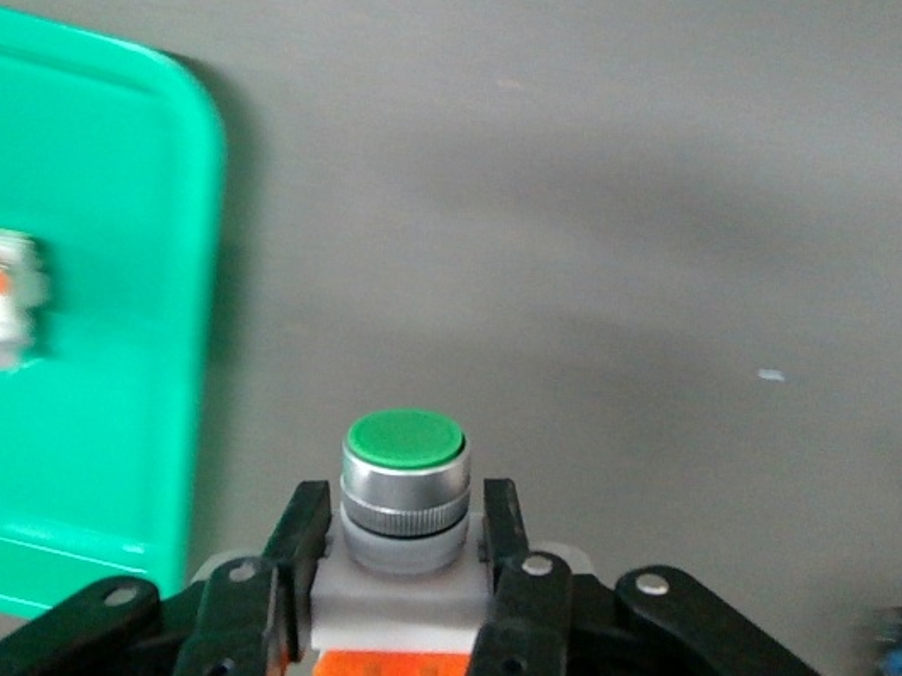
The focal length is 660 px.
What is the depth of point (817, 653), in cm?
37.9
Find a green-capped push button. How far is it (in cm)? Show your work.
Position in the image: (397, 438)
Edges: (348, 439), (463, 439)
Span in the image = 463 - 348 = 115 px
True span ≈ 2.5 cm
Depth = focal length * true span / span in the image = 660 * 2.5 / 115 = 14.3 cm
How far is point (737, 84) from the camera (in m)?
0.263
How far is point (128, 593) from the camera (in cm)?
10.8
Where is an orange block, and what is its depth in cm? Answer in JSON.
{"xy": [359, 673], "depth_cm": 13.8}
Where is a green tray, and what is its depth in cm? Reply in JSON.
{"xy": [45, 472], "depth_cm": 37.0}
